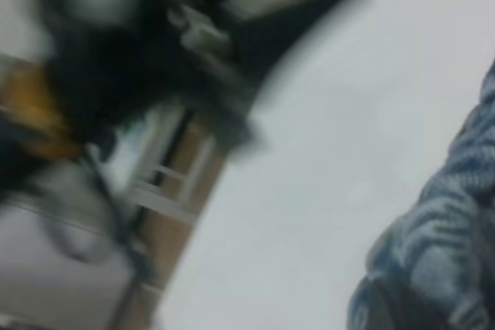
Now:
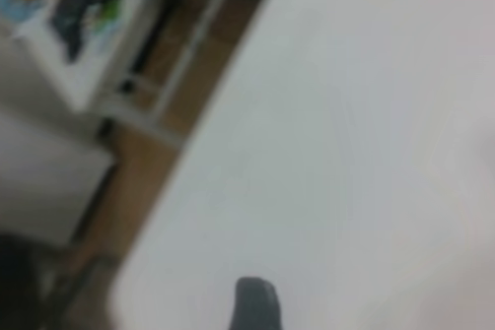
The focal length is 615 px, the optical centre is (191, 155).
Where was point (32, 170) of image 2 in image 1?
[71, 267]
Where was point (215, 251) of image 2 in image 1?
[226, 297]
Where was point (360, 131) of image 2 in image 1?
[319, 192]
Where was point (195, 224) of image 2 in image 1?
[210, 280]
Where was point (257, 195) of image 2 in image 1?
[253, 249]
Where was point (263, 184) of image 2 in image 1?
[257, 240]
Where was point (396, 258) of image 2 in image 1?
[346, 278]
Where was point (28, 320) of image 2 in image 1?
out of view
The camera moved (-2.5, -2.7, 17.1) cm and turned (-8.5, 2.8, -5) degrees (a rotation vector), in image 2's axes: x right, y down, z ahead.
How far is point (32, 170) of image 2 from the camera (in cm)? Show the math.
Same point in image 1: (71, 267)
Lens distortion: small
With the camera's turn undone = (71, 267) rotated by (8.5, -2.8, 5) degrees = (36, 163)
Disparity in y = 163 − 170 = -7 px, too small to triangulate
Depth ≈ 279.1 cm
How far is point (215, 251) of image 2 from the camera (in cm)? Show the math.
Same point in image 1: (226, 297)
Lens distortion: small
With the camera's turn undone = (226, 297) rotated by (8.5, -2.8, 5) degrees = (187, 205)
Disparity in y = 205 − 251 = -46 px
Pixels from centre = 205 − 155 = 50 px
Depth = (focal length × move down − pixels from centre × move ahead) / disparity = (615 × (-2.7) − 50 × 17.1) / (-46) = (-1660.5 − 855) / (-46) = -2515.5 / (-46) = 54.7 cm
